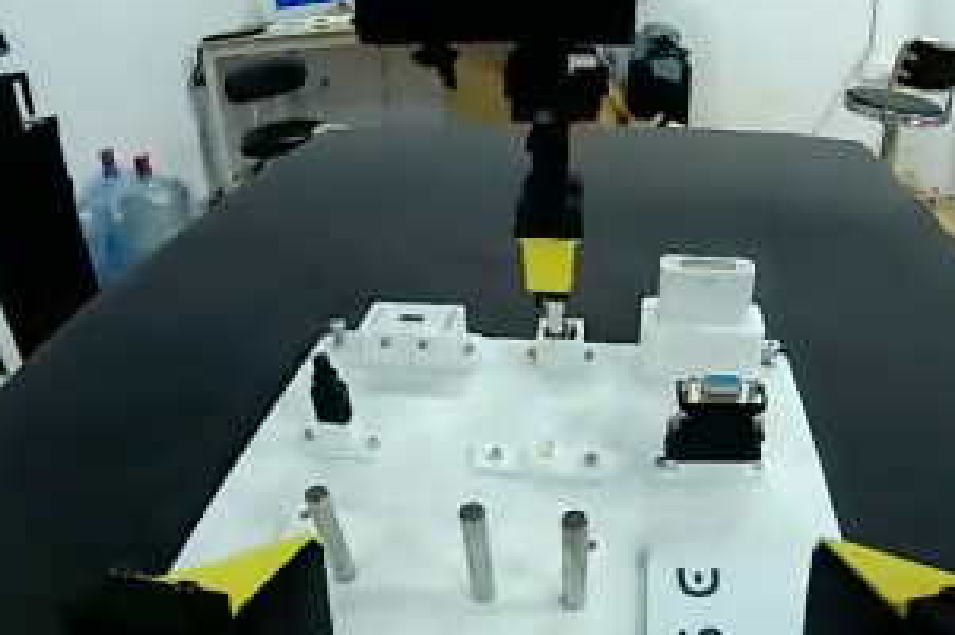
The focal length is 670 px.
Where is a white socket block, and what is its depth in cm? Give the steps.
Location: (705, 290)
Endpoints: (661, 289), (753, 294)
Span in pixels = sqrt((753 - 661)^2 + (294 - 289)^2) = 92 px
Actual span: about 4.4 cm
Depth = focal length * actual span / span in pixels = 670 * 4.4 / 92 = 32.0 cm
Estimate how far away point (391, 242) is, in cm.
49.3
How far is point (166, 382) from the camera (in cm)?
32.9
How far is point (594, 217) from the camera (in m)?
0.54
